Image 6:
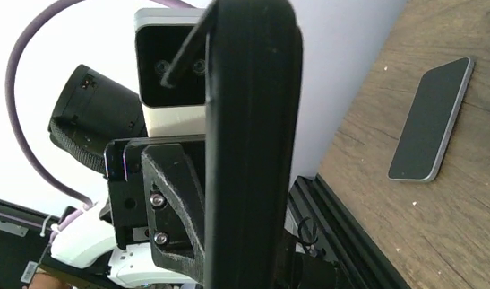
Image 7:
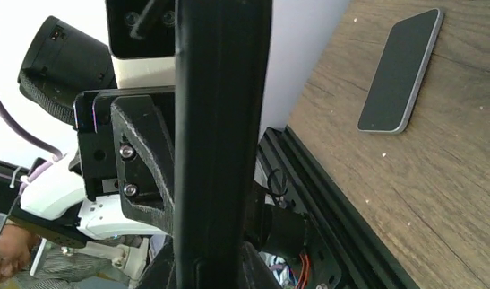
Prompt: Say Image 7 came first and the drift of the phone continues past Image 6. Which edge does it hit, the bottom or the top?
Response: the bottom

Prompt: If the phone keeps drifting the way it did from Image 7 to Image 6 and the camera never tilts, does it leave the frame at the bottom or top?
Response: bottom

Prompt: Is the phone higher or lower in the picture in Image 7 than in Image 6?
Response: higher

